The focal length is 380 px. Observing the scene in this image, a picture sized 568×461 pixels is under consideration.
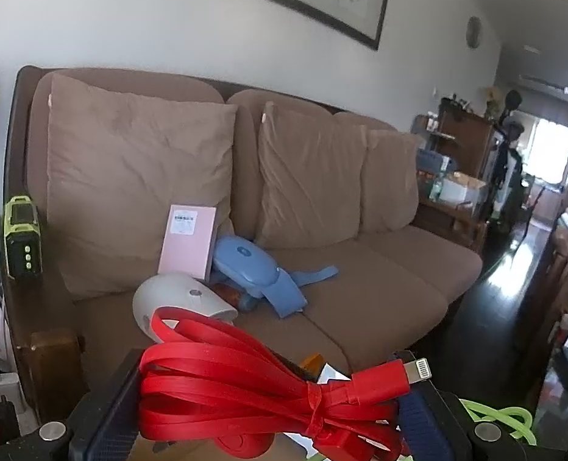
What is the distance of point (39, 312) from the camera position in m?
0.43

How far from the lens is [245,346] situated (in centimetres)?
10.3

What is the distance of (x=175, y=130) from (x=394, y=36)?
1.57 m

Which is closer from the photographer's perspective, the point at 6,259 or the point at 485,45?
the point at 6,259

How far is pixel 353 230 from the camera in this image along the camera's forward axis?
4.908 feet

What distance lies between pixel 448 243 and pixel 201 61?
4.534 feet

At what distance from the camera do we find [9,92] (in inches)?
30.99

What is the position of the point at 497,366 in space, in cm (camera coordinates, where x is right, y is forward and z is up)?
(111.7, 164.4, -68.1)

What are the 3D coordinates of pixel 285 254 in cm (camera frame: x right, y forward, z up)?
(0.5, 121.3, -7.8)

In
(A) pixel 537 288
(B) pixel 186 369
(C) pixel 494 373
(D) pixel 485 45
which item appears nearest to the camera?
(B) pixel 186 369

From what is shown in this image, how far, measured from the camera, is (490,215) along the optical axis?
2969 millimetres

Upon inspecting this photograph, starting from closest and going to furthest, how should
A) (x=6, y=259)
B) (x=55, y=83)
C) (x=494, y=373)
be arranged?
1. (x=6, y=259)
2. (x=55, y=83)
3. (x=494, y=373)

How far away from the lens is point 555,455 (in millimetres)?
61

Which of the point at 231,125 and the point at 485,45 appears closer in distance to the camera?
the point at 231,125

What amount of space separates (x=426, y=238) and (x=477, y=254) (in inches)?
10.94

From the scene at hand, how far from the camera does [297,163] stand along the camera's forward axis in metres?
1.29

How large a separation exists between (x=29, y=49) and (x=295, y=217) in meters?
1.00

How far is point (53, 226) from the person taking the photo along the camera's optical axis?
720 mm

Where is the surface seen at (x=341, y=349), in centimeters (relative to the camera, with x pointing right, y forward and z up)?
(14.0, 86.9, -28.5)

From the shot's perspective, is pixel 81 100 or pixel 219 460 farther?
pixel 81 100

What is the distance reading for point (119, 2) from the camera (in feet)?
2.97

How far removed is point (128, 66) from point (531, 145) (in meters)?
4.68

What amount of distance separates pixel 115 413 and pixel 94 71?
1007mm
